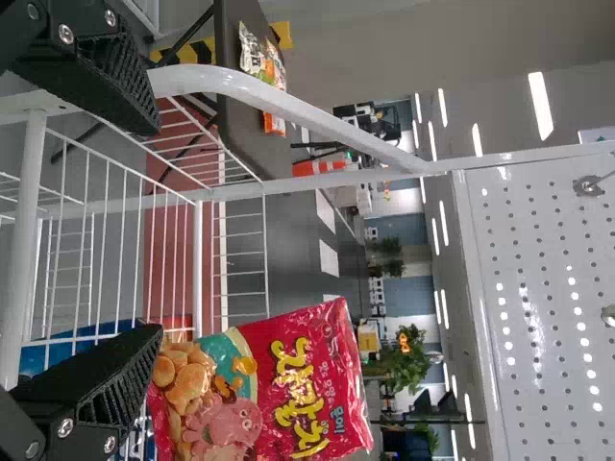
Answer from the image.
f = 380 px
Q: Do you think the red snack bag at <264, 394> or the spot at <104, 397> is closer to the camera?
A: The spot at <104, 397> is nearer the lens.
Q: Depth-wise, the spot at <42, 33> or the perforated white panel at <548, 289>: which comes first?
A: The spot at <42, 33> is nearer the lens.
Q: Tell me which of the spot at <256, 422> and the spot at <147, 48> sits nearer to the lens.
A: The nearer one is the spot at <256, 422>.
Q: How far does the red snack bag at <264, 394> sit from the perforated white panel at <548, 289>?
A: Looks like 323 mm.
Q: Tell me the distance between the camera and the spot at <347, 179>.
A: Approximately 493 mm.
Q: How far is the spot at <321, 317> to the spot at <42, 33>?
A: Estimated: 378 mm.
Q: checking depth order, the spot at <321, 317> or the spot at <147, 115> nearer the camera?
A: The spot at <147, 115>, by the look of it.
